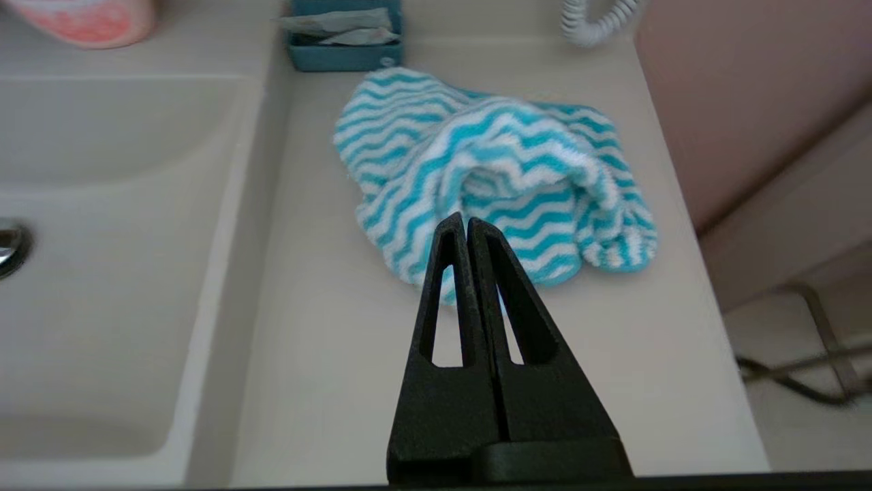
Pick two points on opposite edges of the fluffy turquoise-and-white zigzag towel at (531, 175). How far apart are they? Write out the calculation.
Physical span ≈ 23.6 cm
Edge pixels: (353, 178), (631, 174)
Apparent span = sqrt((631 - 353)^2 + (178 - 174)^2) = 278 px
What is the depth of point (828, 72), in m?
0.496
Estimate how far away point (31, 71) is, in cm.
38.4
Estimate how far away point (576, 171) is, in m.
0.279
